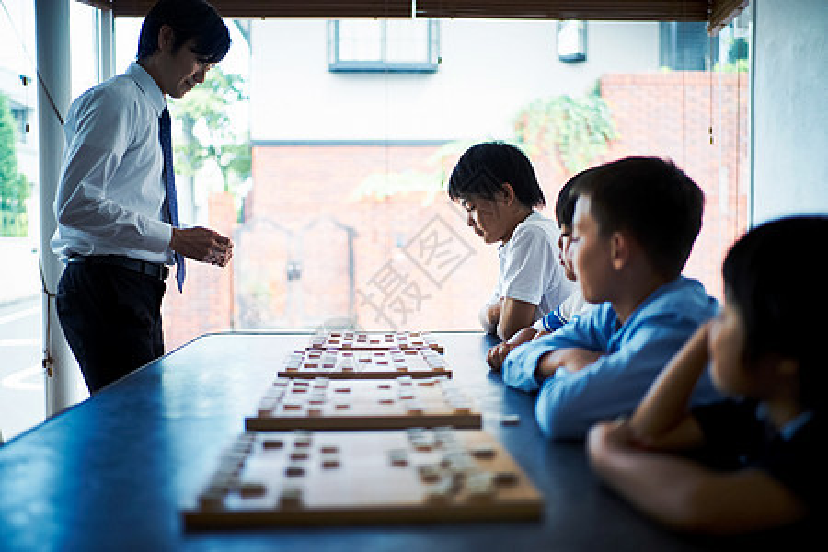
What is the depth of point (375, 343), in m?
1.825
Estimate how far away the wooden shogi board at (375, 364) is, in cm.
146.7
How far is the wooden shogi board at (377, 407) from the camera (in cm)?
108.6
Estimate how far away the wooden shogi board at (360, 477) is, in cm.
73.6
